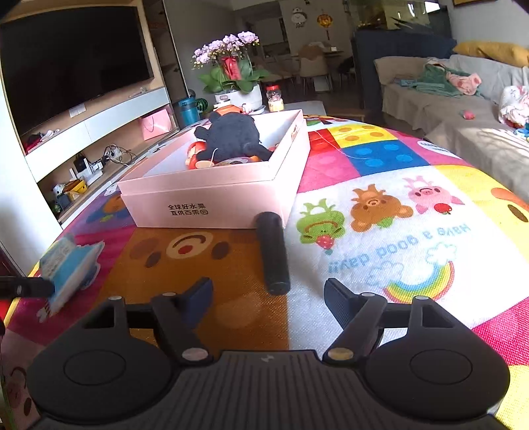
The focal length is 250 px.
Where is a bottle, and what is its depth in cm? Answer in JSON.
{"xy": [274, 97], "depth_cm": 121.2}
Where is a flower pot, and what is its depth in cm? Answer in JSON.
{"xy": [252, 99], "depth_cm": 117.1}
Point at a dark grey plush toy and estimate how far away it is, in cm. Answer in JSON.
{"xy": [234, 133], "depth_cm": 30.5}
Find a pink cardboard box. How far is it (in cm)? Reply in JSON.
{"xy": [162, 193], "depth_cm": 24.1}
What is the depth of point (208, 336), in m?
0.153
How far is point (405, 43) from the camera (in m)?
1.406
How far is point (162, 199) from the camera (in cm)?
24.6
